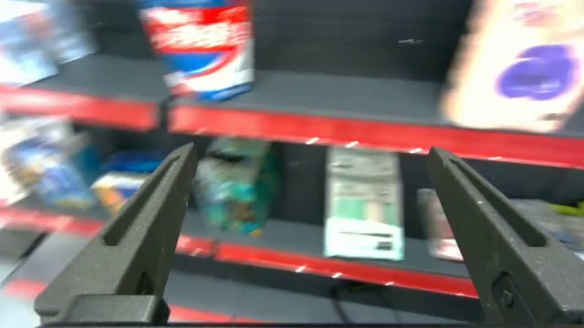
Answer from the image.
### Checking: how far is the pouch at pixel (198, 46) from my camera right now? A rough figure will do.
45 centimeters

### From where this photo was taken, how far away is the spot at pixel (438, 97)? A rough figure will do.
49 centimeters

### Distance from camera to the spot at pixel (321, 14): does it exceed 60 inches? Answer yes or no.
No

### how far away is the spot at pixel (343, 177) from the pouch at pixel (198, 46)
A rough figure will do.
45 centimeters

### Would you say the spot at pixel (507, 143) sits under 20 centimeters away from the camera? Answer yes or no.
No

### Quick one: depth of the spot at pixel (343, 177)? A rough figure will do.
74 centimeters

